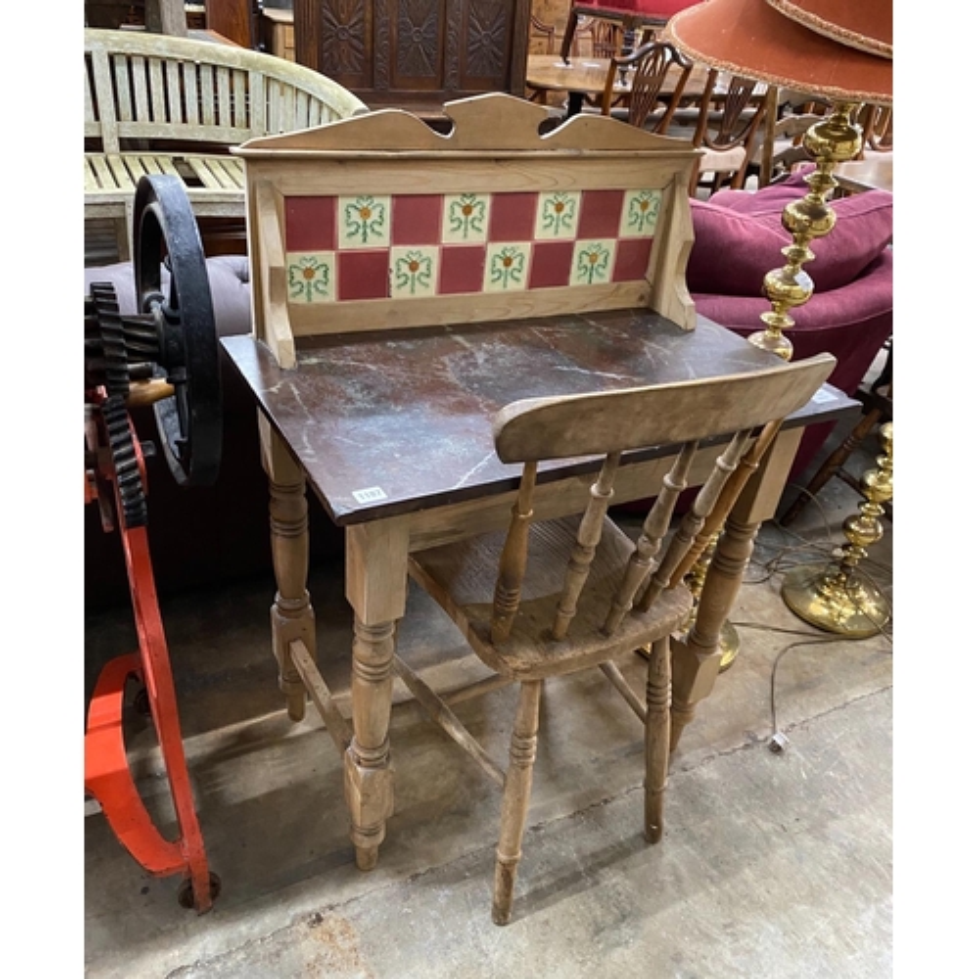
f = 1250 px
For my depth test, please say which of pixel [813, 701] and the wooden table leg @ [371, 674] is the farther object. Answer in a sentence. Pixel [813, 701] is more distant.
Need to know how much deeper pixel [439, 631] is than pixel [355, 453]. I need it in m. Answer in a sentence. Pixel [439, 631] is farther by 1.1 m.
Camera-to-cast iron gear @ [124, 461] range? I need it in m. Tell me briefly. 1.9 m from the camera.
